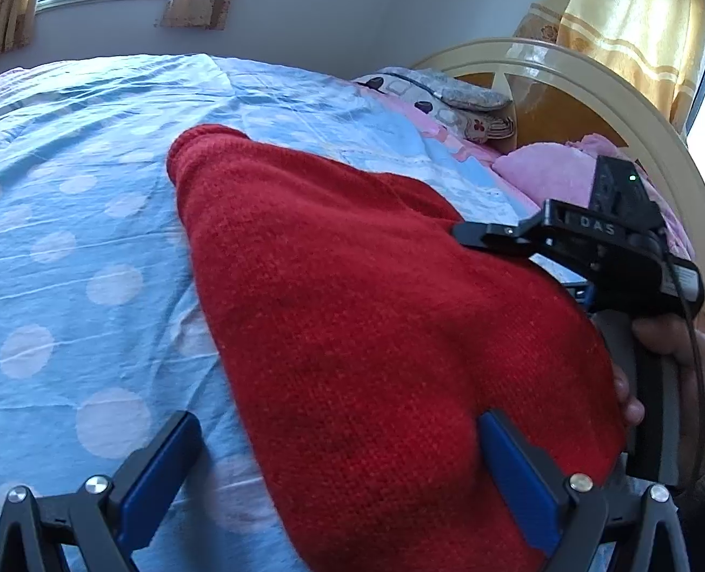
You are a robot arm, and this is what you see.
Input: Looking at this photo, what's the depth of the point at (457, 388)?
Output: 10.9 cm
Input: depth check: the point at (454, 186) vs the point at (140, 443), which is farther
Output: The point at (454, 186)
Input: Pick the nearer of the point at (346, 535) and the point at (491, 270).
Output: The point at (346, 535)
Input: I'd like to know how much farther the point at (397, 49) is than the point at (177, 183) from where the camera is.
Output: 139.3 cm
